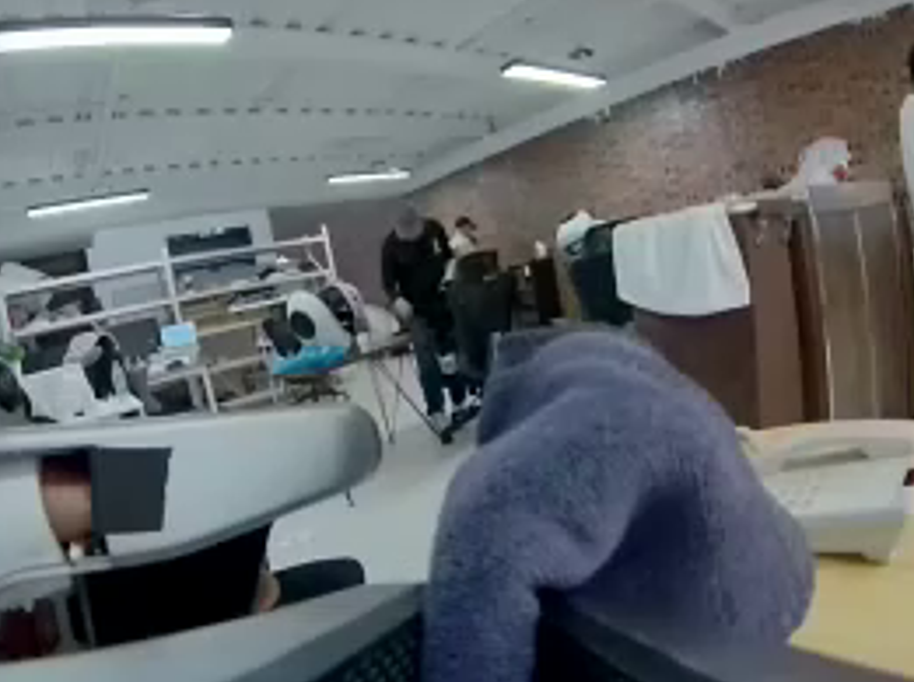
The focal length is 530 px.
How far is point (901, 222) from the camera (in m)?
1.598
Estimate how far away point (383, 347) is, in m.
2.934
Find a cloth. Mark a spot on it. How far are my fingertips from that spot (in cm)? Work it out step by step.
Where the fingertips would meet: pixel (456, 574), depth ≈ 10.7 cm
Cloth: pixel (674, 264), depth ≈ 118.0 cm
Forward = object depth - fingertip depth = 118.0 - 10.7 = 107.3 cm
Right of the fingertips ≈ 43.4 cm
Down from the fingertips ≈ -19.8 cm
Straight-line distance = sqrt(forward^2 + right^2 + down^2) = sqrt(107.3^2 + 43.4^2 + (-19.8)^2) = 117.4 cm
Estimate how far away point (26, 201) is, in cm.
406.9
